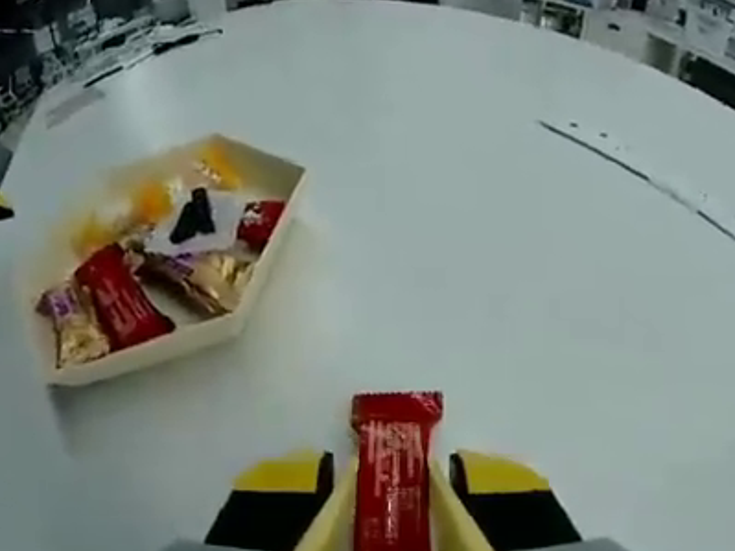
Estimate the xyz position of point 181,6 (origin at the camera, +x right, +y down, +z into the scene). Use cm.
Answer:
(-289.2, -406.1, 434.6)

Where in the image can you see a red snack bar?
(395, 465)

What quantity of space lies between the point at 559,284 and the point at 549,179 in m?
0.115

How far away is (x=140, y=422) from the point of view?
0.527ft

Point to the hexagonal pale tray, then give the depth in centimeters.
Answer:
(166, 352), 16.4 centimeters

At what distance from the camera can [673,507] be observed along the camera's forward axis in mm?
108

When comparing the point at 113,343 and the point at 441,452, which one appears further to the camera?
the point at 113,343

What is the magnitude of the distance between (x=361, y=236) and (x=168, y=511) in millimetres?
187

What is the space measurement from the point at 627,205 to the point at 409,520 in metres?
0.276

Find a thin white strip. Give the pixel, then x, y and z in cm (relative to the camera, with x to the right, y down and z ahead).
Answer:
(669, 198), at (26.3, -7.1, 26.1)

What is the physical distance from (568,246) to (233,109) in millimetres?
391

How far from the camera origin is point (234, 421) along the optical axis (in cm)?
16.2

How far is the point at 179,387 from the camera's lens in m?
0.174

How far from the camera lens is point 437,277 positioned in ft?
0.699

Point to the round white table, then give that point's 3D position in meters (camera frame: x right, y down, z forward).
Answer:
(586, 336), at (0.114, 0.031, 0.178)

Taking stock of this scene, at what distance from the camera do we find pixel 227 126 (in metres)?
0.382

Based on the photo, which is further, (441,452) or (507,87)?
(507,87)

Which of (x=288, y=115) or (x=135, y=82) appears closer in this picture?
(x=288, y=115)

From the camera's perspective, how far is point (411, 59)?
51.1cm

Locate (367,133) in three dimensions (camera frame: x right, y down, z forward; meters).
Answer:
(-0.001, -0.130, 0.340)

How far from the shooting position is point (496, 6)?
236.1cm
